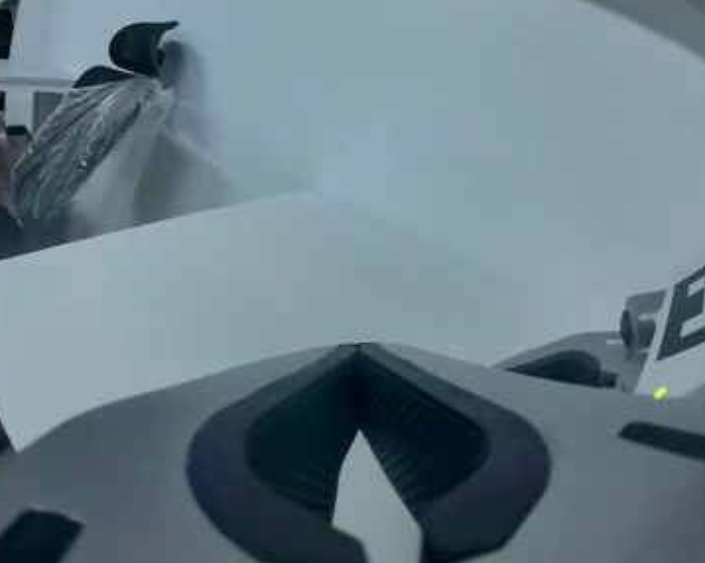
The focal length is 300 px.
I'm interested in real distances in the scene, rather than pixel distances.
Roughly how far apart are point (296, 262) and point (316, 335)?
0.130 m

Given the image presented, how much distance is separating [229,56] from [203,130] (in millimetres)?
231

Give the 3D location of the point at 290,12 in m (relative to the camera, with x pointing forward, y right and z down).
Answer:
(0.495, -0.150, -0.605)

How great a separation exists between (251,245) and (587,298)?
0.615 m

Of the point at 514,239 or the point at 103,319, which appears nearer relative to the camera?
the point at 103,319

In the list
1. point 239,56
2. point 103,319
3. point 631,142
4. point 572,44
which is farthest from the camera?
point 239,56

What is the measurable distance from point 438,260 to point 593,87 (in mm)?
426

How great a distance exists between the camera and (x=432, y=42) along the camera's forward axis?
0.422m

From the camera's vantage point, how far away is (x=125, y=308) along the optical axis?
0.243 m

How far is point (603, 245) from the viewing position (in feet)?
1.496

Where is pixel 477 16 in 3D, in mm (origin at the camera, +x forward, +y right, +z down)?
(369, 231, -459)

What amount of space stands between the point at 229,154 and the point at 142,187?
53.3cm

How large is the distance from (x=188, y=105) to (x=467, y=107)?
31.59 inches

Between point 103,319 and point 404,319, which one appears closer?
point 103,319

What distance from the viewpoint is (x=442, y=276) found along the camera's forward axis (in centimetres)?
51.0

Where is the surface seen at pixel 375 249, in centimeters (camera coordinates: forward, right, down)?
(51.4, 3.9, -5.5)

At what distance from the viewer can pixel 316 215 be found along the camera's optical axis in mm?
554

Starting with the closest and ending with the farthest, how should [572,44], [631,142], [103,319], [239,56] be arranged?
[103,319] < [572,44] < [631,142] < [239,56]

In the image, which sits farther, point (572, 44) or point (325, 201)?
point (325, 201)

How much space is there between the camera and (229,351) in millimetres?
260

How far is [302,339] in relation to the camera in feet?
0.989

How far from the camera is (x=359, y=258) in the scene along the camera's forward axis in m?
0.468

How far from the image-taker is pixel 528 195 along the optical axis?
0.478 m
